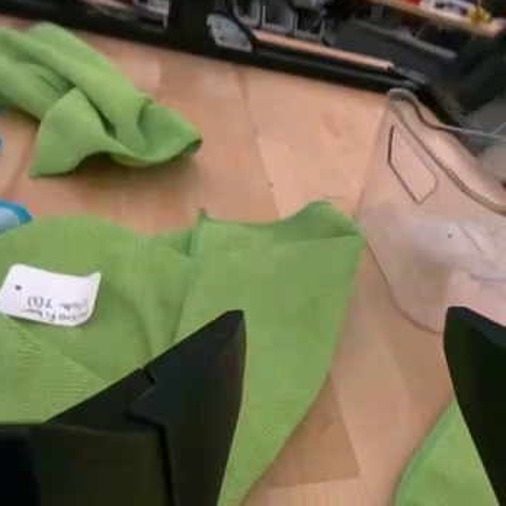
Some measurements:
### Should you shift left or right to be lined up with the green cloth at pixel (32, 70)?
For the green cloth at pixel (32, 70), it's left.

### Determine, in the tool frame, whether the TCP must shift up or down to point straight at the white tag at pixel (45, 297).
To aim directly at the white tag at pixel (45, 297), the end effector must shift, in its own frame, down.

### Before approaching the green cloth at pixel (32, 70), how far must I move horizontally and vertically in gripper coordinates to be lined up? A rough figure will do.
It's 236 millimetres left and 56 millimetres up in the gripper's frame.

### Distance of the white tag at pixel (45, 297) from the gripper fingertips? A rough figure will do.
Distance is 199 millimetres.

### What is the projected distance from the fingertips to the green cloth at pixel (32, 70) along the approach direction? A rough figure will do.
Around 324 millimetres to go.

